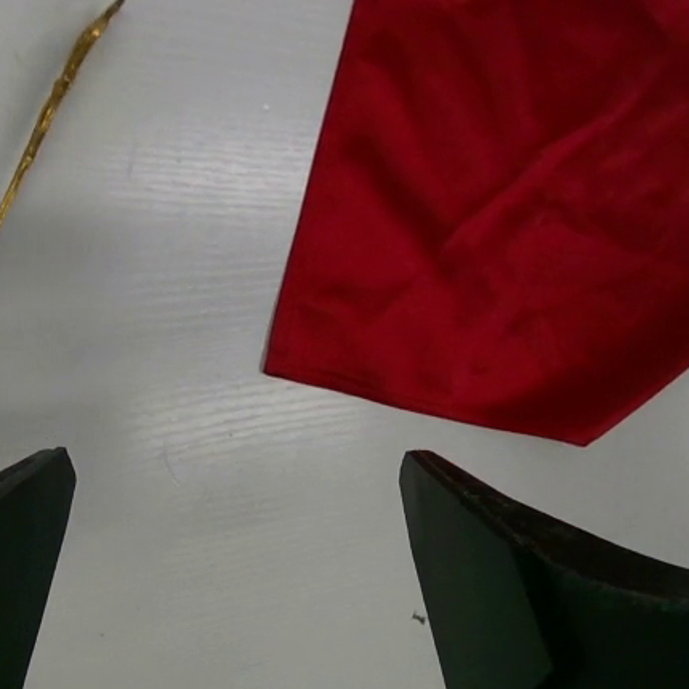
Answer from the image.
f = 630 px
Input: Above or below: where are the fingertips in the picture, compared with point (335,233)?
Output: below
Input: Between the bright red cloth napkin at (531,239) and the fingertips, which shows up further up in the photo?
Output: the bright red cloth napkin at (531,239)
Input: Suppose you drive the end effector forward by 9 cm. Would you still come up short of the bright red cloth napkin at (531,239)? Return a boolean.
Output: true
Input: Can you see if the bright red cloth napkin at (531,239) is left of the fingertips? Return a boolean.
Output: false
